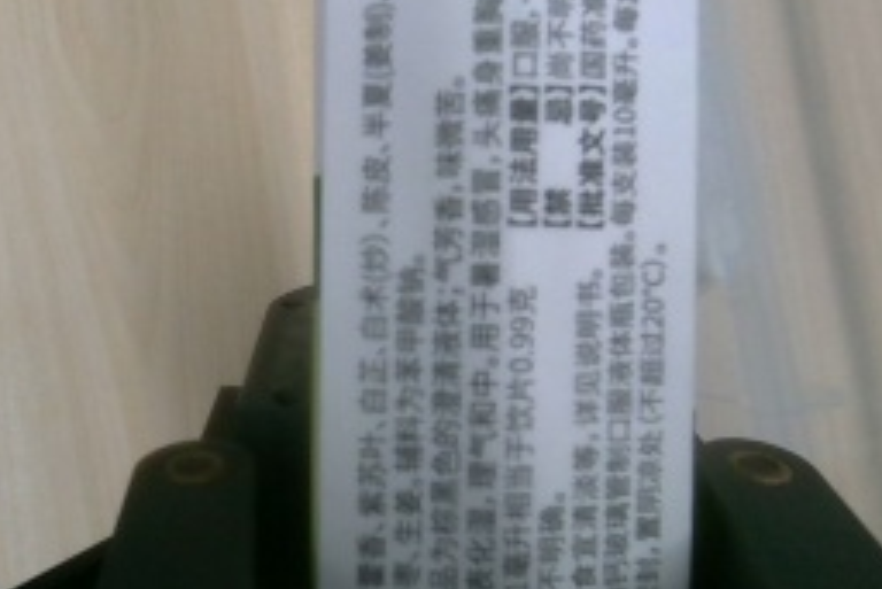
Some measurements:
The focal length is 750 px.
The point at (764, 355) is 0.0 cm above the tabletop.
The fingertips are 14.0 cm off the tabletop.
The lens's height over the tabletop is 25.2 cm.
